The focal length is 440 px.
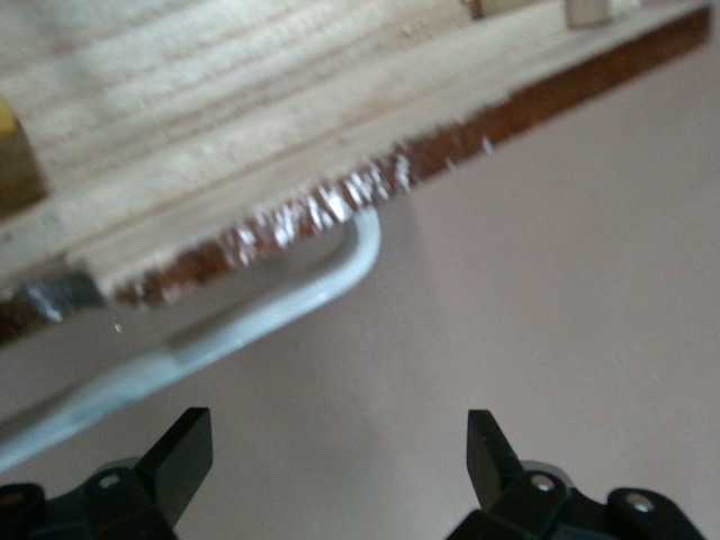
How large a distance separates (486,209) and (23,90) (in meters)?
0.260

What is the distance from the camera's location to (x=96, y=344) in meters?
0.240

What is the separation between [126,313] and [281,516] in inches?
7.22

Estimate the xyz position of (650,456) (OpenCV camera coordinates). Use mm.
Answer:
(299, 189, 449)

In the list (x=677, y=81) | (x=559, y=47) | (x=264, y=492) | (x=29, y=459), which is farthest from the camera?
(x=677, y=81)

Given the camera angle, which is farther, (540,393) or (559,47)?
(540,393)

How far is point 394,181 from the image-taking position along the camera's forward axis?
0.089 metres

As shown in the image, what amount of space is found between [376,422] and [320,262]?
0.204 meters

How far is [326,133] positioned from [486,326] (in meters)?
0.259

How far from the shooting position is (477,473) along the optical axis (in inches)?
5.33

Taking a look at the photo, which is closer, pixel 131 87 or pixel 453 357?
pixel 131 87

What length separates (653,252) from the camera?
37.4 centimetres

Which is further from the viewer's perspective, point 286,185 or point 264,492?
point 264,492

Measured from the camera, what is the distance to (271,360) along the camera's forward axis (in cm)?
27.8

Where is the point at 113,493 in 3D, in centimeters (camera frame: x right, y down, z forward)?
(-5.9, 5.2, 10.2)

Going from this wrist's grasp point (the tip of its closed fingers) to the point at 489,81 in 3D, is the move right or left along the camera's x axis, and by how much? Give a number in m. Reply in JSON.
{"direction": "right", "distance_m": 0.041}

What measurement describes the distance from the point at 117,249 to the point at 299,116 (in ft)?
0.169

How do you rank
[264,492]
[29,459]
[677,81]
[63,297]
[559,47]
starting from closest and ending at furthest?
[63,297], [559,47], [29,459], [264,492], [677,81]

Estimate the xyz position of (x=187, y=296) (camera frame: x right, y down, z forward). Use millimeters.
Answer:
(-101, 12, 250)

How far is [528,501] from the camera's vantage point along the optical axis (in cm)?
10.1

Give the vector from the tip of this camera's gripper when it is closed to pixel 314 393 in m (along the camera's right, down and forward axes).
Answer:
(-0.023, 0.018, 0.131)

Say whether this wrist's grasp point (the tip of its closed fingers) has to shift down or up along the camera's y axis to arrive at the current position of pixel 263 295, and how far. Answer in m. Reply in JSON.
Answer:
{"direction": "up", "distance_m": 0.056}

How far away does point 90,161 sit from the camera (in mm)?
123

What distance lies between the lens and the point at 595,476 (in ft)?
1.398

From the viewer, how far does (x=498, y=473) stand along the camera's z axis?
0.115m

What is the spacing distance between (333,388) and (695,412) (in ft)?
1.349

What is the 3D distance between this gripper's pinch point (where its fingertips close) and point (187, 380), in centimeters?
13.8
